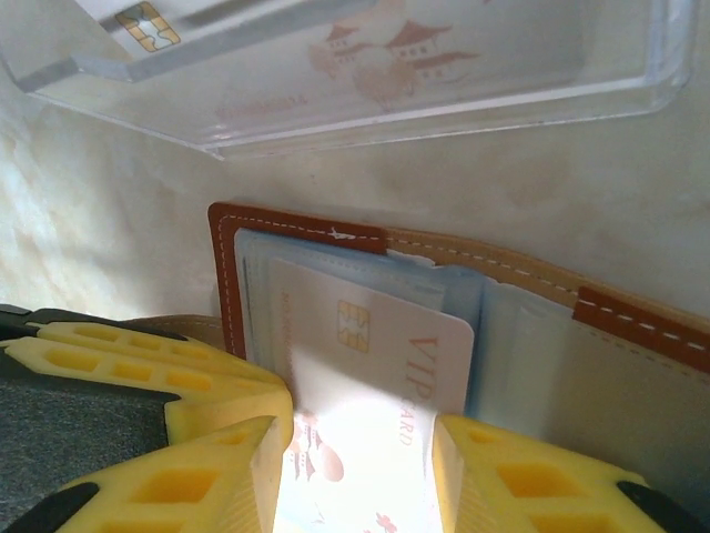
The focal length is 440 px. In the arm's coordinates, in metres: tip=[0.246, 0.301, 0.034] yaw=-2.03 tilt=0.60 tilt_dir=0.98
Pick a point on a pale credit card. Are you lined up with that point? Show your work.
Pale credit card: pixel (371, 361)
Going straight down, the gripper lands at: (385, 406)
Gap right in the picture ≈ -0.004 m
Gap up in the picture ≈ 0.010 m
Picture right, in the arm's axes = (cos(yaw), sin(yaw)) = (cos(-2.03), sin(-2.03)) = (-0.443, -0.896)
Picture up, in the arm's axes = (-sin(yaw), cos(yaw)) = (0.896, -0.443)
Move = gap right × picture right + gap up × picture up = -0.004 × (-0.443, -0.896) + 0.010 × (0.896, -0.443) = (0.011, -0.001) m
Target = tip + move = (0.246, 0.301) + (0.011, -0.001) = (0.257, 0.300) m
Length of the move = √(0.011² + (-0.001)²) = 0.011 m
Lined up (within 0.02 m)? 0.011 < 0.02, so yes
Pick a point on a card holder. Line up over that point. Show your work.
Card holder: pixel (592, 369)
Going straight down, the gripper lands at: (385, 406)
Gap right in the picture ≈ 0.039 m
Gap up in the picture ≈ 0.020 m
Picture right, in the arm's axes = (cos(yaw), sin(yaw)) = (cos(-2.03), sin(-2.03)) = (-0.443, -0.896)
Picture up, in the arm's axes = (-sin(yaw), cos(yaw)) = (0.896, -0.443)
Move = gap right × picture right + gap up × picture up = 0.039 × (-0.443, -0.896) + 0.020 × (0.896, -0.443) = (0.001, -0.044) m
Target = tip + move = (0.246, 0.301) + (0.001, -0.044) = (0.247, 0.257) m
Length of the move = √(0.001² + (-0.044)²) = 0.044 m
Already lined up (within 0.02 m)? 0.044 ≥ 0.02, so no
